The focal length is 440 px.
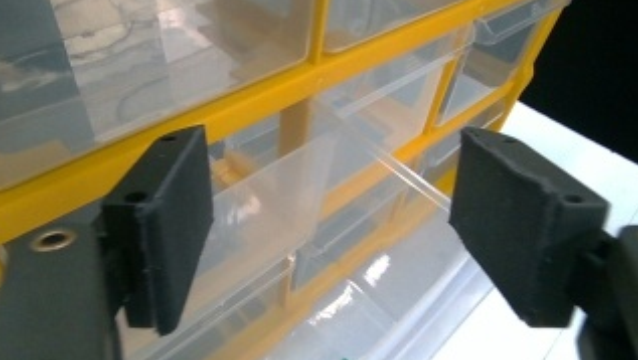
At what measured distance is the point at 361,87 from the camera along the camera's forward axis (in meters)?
0.202

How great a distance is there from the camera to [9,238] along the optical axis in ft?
0.357

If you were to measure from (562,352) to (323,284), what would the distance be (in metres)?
0.190

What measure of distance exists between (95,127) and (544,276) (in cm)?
11.7

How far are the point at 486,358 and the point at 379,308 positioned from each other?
0.277 feet

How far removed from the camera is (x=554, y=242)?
0.082 metres

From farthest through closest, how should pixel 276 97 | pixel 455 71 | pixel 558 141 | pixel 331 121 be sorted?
pixel 558 141 > pixel 455 71 > pixel 331 121 > pixel 276 97

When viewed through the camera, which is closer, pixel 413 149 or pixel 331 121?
pixel 331 121

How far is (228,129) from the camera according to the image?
148 mm

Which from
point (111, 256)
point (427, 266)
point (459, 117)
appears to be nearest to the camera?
point (111, 256)

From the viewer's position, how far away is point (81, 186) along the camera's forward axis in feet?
0.386

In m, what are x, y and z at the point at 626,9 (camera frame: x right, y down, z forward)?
(0.588, -0.327, 0.863)

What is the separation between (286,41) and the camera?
0.509 ft

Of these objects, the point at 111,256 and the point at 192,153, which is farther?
the point at 192,153

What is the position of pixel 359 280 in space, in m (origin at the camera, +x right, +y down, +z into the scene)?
(0.032, 0.081, 0.351)

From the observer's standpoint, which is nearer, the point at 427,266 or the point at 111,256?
the point at 111,256

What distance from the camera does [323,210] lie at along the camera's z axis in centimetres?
23.1

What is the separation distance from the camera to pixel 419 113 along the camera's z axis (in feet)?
0.911

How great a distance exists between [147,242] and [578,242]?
80 millimetres

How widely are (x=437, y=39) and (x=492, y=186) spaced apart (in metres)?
0.140

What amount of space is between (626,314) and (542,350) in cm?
31.0

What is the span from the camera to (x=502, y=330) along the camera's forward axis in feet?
1.110

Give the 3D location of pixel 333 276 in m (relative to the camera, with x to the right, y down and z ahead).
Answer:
(0.011, 0.075, 0.335)
